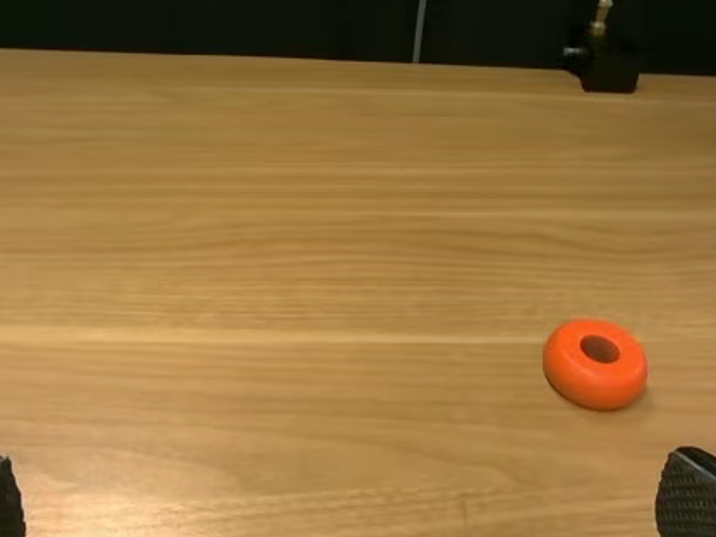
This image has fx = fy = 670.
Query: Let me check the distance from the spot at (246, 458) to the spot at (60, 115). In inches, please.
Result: 12.8 inches
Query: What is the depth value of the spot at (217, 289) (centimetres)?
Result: 33.4 centimetres
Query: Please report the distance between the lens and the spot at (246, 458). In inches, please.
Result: 10.1 inches
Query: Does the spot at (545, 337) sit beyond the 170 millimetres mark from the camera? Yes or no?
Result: yes
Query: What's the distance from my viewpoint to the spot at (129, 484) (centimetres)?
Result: 24.3 centimetres
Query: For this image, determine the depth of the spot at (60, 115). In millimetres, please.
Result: 467 millimetres
